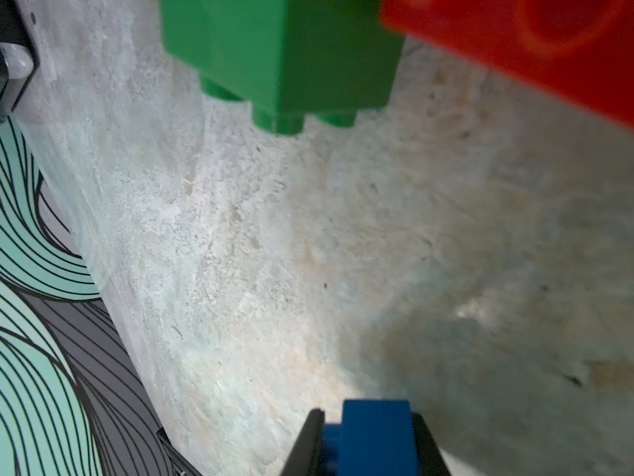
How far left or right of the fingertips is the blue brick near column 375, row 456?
Around 0.3cm to the right.
